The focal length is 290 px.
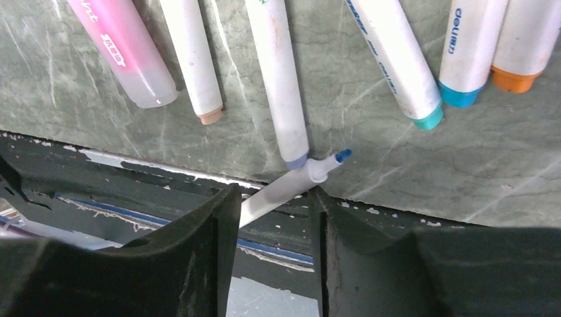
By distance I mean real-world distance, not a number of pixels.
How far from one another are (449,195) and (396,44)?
75mm

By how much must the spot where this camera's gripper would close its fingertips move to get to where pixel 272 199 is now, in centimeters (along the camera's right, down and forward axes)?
(-0.1, 0.4, 0.4)

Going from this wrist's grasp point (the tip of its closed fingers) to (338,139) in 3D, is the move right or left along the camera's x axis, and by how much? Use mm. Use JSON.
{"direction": "right", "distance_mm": 29}

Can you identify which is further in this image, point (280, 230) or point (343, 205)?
point (280, 230)

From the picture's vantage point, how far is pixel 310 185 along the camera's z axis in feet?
0.463

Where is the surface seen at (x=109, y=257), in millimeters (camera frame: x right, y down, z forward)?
(-27, 16, 44)

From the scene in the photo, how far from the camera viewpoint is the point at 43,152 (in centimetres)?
21.0

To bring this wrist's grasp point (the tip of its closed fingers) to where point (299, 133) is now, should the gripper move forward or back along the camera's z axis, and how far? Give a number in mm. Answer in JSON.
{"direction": "back", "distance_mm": 28}

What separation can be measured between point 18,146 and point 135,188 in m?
0.101

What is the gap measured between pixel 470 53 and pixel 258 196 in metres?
0.114

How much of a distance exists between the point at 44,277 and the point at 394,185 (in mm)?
125

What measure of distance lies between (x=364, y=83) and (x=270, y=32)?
38 mm

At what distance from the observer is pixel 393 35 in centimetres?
8.6

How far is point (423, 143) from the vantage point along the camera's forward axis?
0.375ft

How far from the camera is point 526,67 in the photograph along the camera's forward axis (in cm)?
7.7

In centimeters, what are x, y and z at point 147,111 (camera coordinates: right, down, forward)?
(-7.2, -2.4, 15.0)

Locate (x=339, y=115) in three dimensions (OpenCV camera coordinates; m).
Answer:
(0.022, -0.017, 0.117)

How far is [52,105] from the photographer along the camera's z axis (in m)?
0.172

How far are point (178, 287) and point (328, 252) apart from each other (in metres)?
0.050

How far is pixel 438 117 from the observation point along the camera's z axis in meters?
0.100

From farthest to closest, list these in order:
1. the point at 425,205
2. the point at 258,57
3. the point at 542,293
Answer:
the point at 425,205 > the point at 258,57 > the point at 542,293

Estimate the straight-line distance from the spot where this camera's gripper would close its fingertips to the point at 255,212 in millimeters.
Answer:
22

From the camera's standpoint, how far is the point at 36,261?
0.116 ft

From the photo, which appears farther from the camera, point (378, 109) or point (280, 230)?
point (280, 230)

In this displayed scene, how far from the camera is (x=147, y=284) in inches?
2.22

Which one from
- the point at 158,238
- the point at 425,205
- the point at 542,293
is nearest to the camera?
the point at 542,293

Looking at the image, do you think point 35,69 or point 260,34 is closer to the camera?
point 260,34
